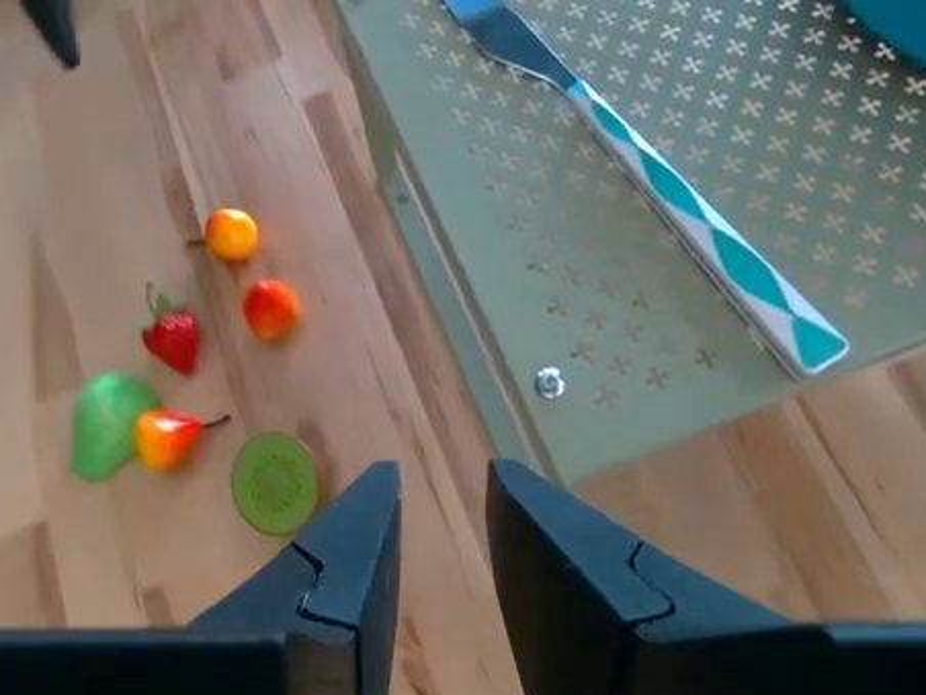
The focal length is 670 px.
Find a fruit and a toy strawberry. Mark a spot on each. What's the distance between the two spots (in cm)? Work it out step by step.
Fruit: pixel (269, 306), depth ~ 36.3 cm
Toy strawberry: pixel (169, 337), depth ~ 36.4 cm
Offset across the image ~ 5.8 cm
Depth offset = 36.4 - 36.3 = 0.1 cm
Total distance = sqrt(offset across the image**2 + depth offset**2) = sqrt(5.8**2 + 0.1**2) = 5.8 cm
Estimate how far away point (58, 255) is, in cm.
42.1
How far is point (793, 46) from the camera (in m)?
0.220
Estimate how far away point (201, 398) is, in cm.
37.7
